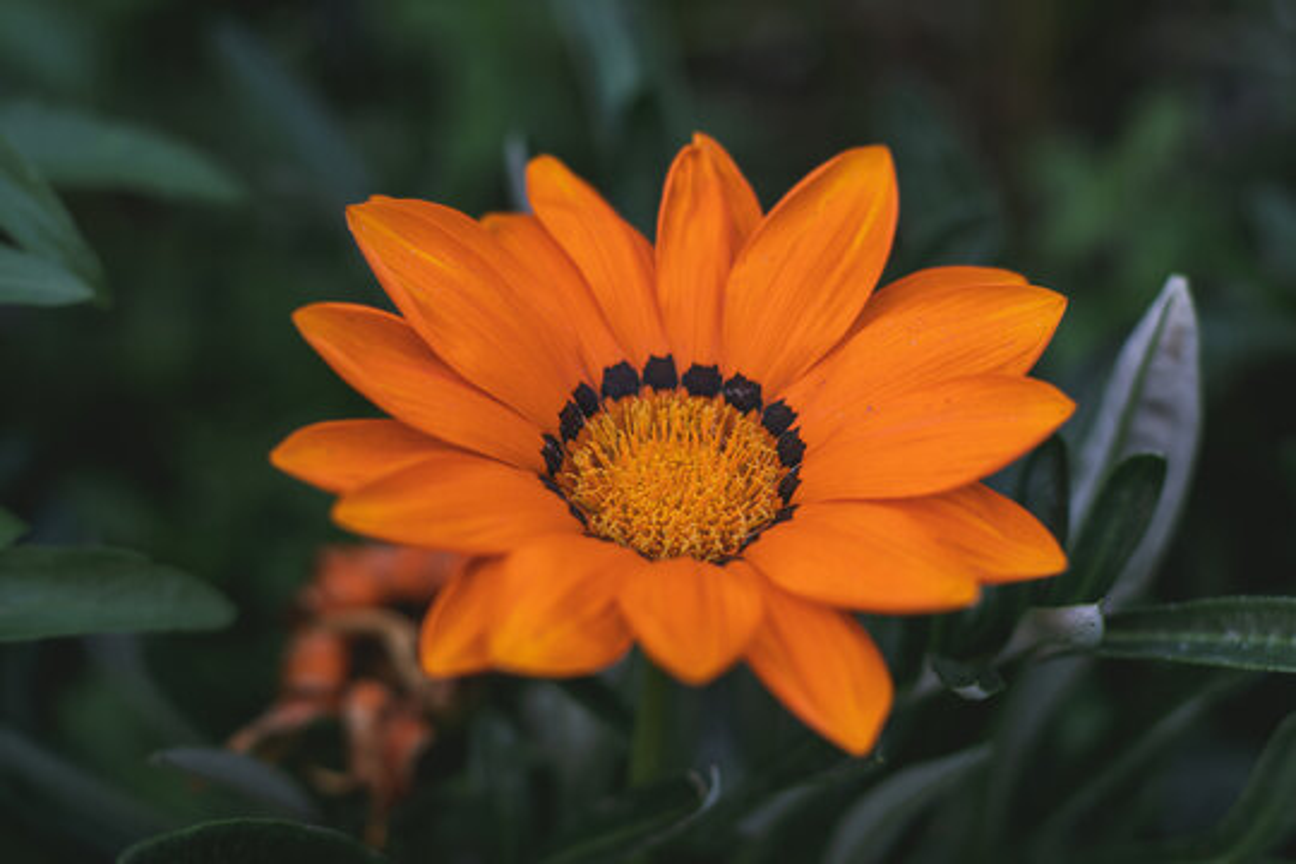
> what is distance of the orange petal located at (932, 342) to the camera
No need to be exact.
19cm
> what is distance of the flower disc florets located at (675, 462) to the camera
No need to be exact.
20cm
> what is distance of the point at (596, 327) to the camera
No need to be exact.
20cm
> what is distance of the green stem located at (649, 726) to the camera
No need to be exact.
20cm
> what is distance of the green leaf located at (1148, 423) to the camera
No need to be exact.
22cm
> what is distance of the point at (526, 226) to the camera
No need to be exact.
20cm
